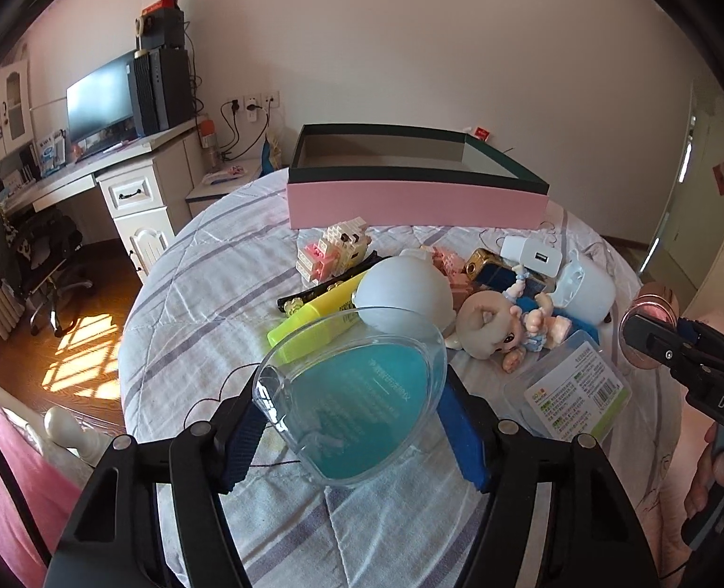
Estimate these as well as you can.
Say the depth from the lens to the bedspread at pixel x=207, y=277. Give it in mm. 205 mm
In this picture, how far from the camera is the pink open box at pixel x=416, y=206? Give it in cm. 26.4 cm
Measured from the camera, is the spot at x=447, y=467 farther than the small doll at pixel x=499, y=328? no
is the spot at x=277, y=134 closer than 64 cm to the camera no
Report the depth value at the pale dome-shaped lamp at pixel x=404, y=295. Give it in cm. 13.1 cm
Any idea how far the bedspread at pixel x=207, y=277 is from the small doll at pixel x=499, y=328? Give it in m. 0.208 m
